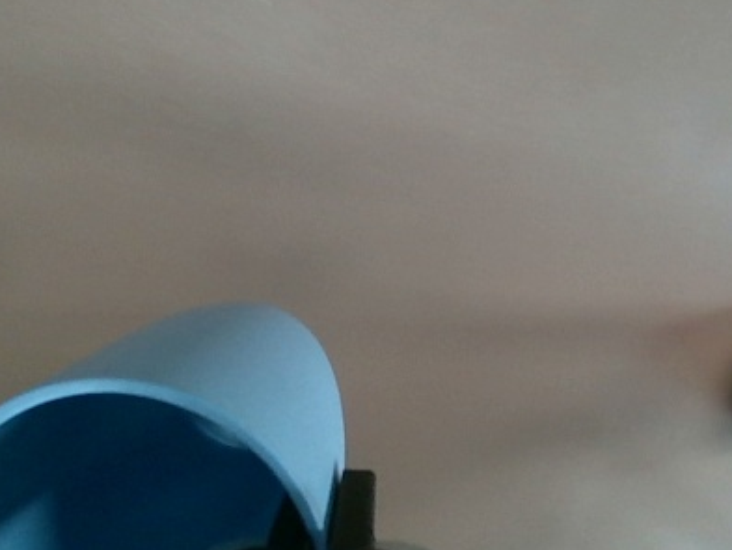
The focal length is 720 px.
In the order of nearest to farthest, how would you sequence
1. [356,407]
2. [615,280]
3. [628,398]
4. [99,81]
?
[99,81] → [356,407] → [615,280] → [628,398]

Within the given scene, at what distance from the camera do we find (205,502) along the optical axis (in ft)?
0.69

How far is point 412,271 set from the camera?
48.4 centimetres

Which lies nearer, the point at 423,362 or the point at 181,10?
the point at 181,10

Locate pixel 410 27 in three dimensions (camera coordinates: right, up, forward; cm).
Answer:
(2.6, 14.4, 41.8)

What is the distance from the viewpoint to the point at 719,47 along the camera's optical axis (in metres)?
0.60

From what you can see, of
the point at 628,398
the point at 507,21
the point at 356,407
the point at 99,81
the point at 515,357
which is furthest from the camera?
the point at 628,398

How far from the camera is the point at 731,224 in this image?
0.71 meters

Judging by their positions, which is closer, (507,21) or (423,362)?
(507,21)

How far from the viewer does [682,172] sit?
2.070 feet

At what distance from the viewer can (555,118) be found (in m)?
0.52

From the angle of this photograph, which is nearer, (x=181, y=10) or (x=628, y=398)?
(x=181, y=10)

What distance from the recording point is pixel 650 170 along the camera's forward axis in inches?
23.77

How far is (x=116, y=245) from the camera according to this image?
0.36m

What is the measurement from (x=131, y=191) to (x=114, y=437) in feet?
0.62

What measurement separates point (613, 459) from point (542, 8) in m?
0.47

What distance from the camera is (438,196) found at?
1.559 ft

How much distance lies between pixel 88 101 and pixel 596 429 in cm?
55.3

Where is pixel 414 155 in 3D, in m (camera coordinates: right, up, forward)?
(0.030, 0.075, 0.452)

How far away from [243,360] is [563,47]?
42.1cm

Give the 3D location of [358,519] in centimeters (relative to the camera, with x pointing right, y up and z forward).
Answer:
(-0.1, -4.7, 13.9)

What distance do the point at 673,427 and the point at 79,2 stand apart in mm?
718

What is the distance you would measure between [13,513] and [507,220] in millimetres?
418
